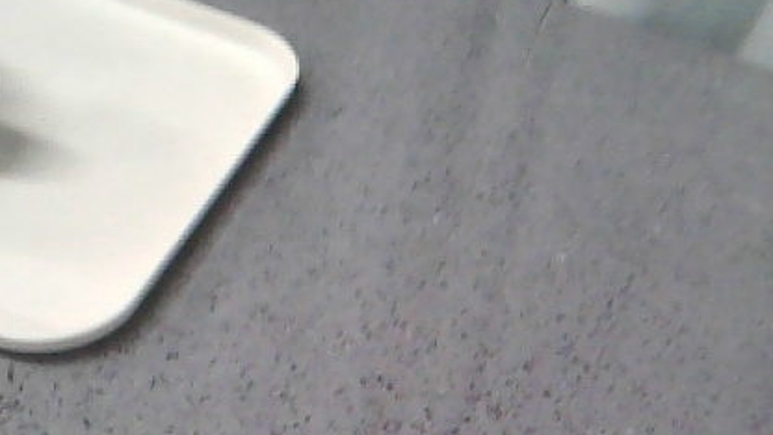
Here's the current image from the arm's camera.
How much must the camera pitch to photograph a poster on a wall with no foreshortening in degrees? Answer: 40 degrees
